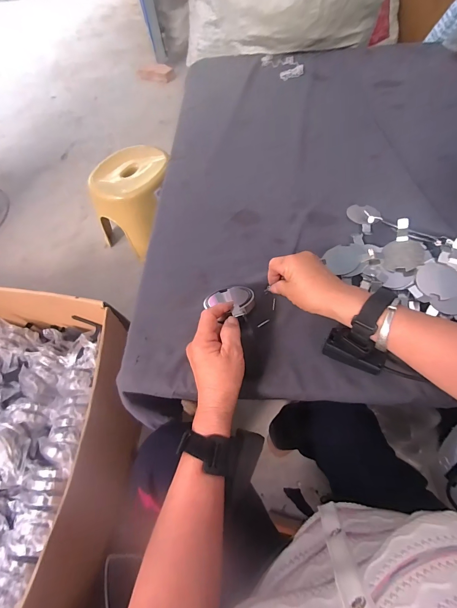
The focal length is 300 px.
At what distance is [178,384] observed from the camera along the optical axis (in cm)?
39.8

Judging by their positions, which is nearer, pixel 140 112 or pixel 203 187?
pixel 203 187

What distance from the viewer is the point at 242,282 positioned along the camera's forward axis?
18.62 inches

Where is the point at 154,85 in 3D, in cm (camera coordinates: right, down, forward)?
(-46.4, -137.6, 189.6)

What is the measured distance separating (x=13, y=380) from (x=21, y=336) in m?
0.107

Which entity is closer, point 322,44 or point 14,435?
point 14,435

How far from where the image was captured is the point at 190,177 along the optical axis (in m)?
0.644

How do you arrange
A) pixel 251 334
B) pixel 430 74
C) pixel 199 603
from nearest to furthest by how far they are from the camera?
1. pixel 199 603
2. pixel 251 334
3. pixel 430 74

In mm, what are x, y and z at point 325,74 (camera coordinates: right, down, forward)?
(250, -591, 775)

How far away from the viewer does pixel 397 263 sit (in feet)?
1.432

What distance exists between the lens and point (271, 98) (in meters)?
0.739

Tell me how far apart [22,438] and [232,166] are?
69.7cm

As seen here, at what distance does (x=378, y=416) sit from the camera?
0.695m

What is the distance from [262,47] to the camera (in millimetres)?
854

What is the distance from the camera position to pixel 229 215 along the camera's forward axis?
546mm

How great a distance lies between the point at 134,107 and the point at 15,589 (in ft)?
6.985

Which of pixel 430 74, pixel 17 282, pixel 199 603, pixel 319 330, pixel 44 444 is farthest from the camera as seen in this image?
pixel 17 282

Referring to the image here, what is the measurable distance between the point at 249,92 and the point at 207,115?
0.407ft

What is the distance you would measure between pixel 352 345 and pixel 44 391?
24.54 inches

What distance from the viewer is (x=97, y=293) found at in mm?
1199

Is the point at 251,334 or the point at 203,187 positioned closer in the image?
the point at 251,334

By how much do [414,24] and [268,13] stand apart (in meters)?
1.456

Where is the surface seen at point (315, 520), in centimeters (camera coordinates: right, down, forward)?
(9.4, 23.3, 32.3)
